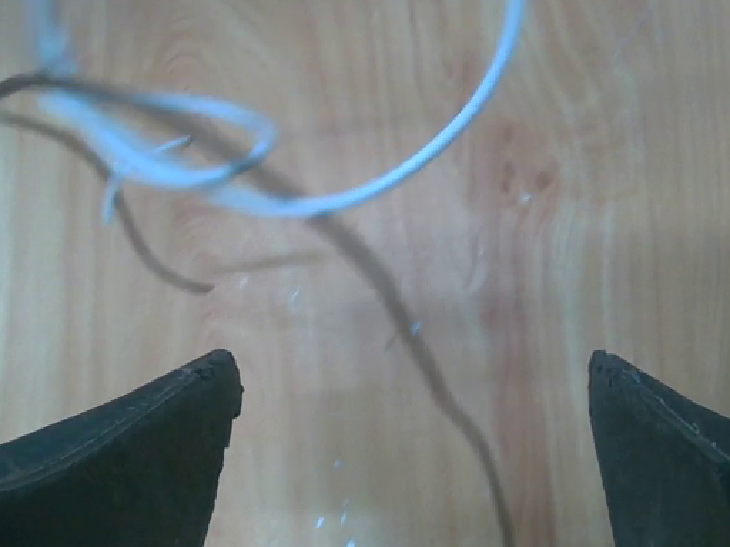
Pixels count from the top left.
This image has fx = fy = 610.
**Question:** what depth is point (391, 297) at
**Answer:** 7.4 inches

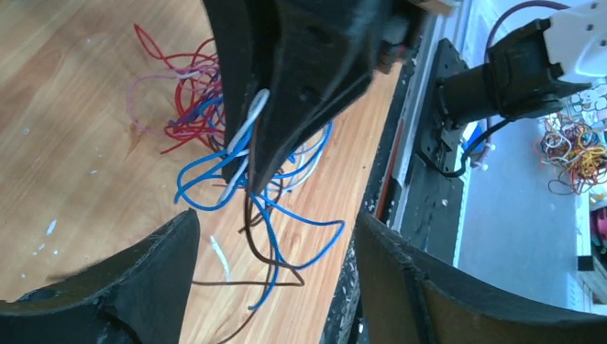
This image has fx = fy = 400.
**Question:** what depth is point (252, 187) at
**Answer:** 7.3 inches

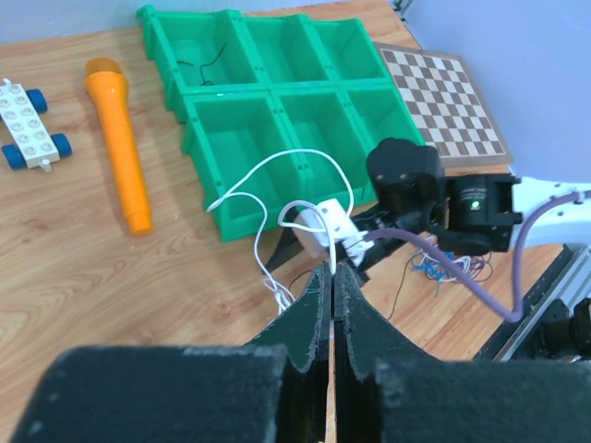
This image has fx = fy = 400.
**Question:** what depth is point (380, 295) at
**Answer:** 23.4 inches

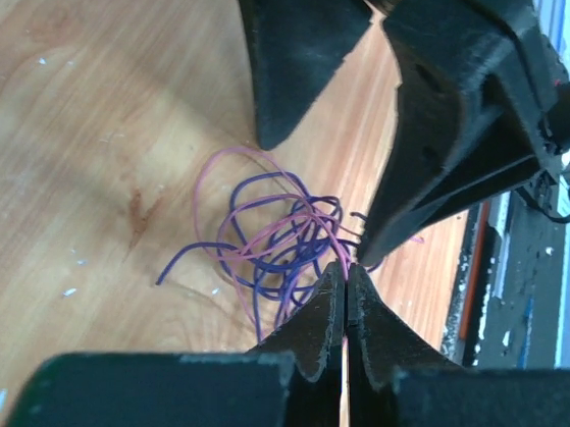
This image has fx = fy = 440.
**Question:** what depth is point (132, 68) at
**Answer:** 7.5 inches

